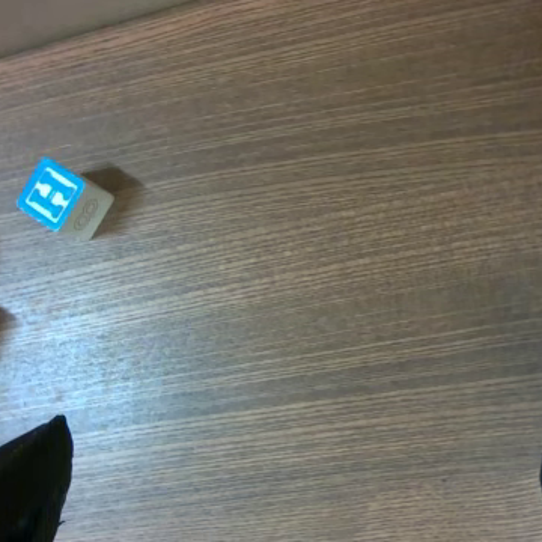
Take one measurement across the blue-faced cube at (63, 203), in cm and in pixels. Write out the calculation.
Real size ≈ 3.1 cm
Opposite edges: (49, 228), (79, 176)
Size in the image = sqrt((79 - 49)^2 + (228 - 176)^2) = 60 px
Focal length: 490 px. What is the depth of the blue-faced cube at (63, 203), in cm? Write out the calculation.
Depth = focal length * real size / size in the image = 490 * 3.1 / 60 = 25.3 cm
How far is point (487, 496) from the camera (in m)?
0.24
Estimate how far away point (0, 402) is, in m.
0.28
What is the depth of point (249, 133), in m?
0.27
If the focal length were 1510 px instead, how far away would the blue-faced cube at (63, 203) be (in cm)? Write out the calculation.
Depth = focal length * real size / size in the image = 1510 * 3.1 / 60 = 78.0 cm
